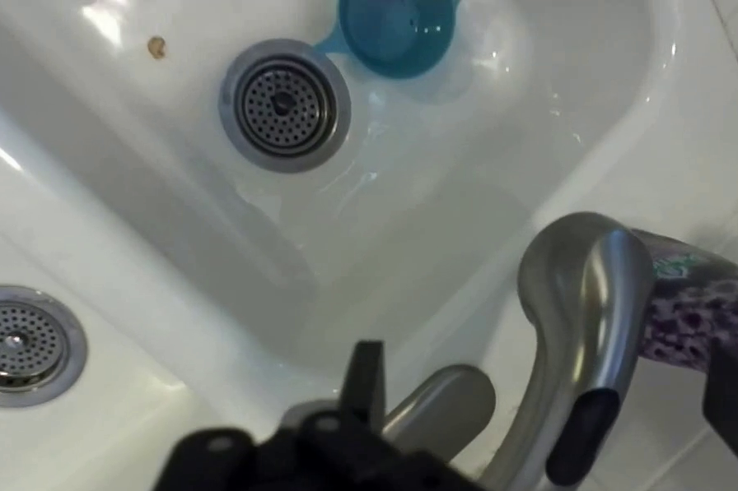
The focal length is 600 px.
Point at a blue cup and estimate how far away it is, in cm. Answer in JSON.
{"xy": [394, 31], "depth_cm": 51.2}
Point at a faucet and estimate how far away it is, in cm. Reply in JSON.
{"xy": [585, 272], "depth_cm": 22.2}
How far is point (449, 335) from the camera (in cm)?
42.7
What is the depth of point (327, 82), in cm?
54.1
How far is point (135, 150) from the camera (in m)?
0.50
